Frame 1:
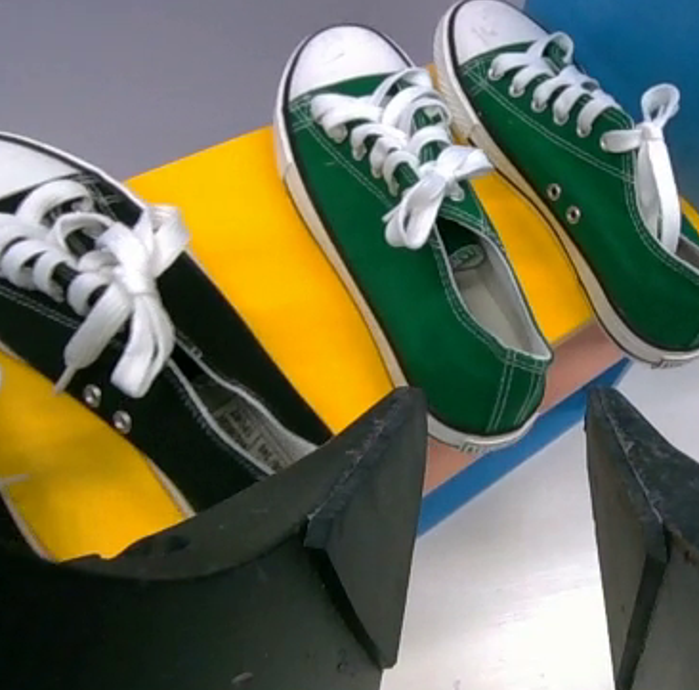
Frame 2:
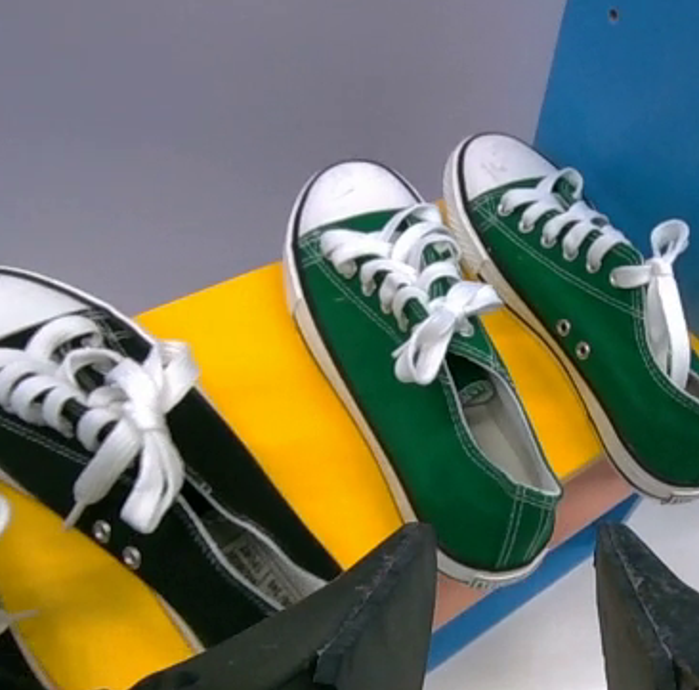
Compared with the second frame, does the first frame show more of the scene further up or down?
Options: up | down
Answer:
down
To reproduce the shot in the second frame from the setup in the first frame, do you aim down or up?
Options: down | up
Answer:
up
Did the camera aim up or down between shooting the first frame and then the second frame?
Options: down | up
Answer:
up
